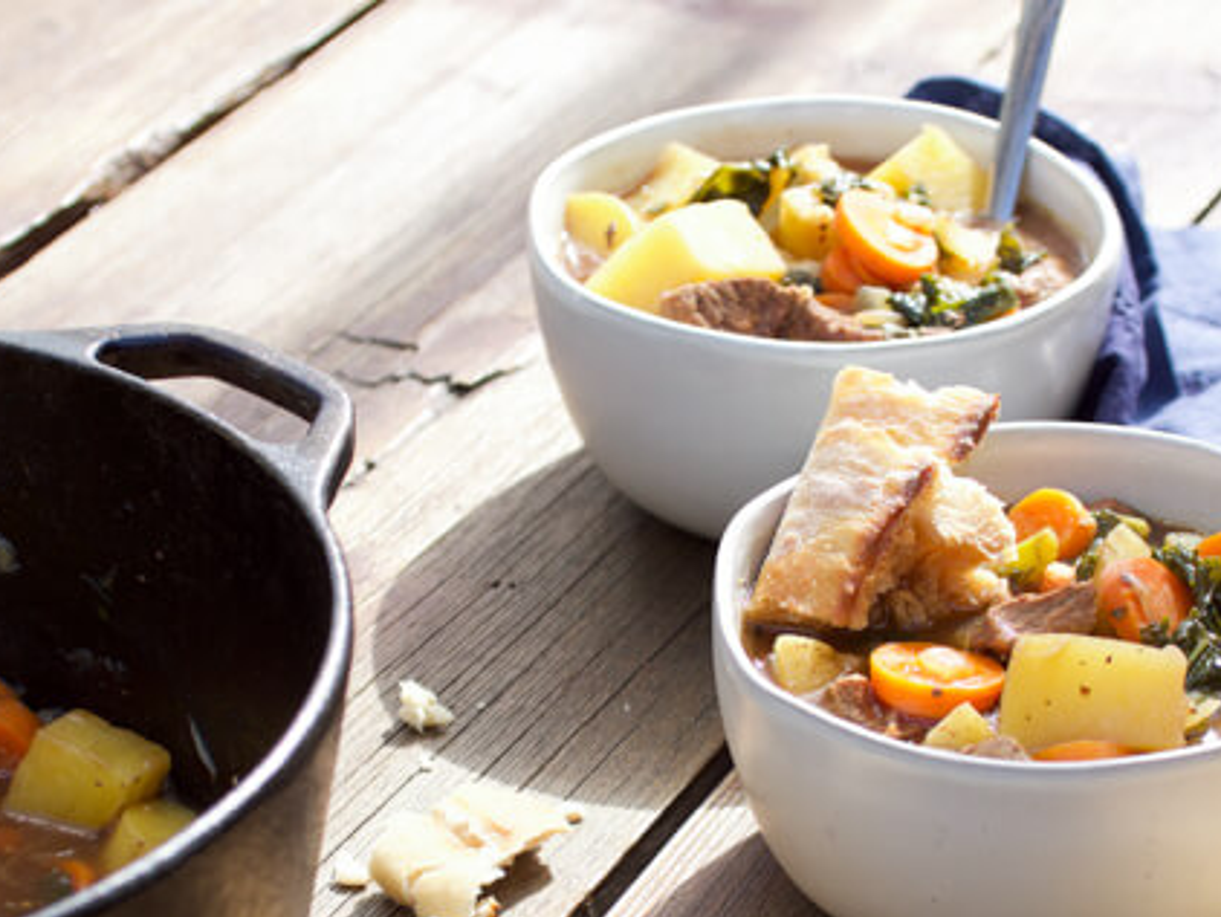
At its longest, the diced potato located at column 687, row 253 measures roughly 4.2 cm.
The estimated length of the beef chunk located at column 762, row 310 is 4.9 cm.
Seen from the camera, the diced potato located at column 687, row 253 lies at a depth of 77.4 cm.
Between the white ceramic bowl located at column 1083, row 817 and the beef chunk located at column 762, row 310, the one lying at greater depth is the beef chunk.
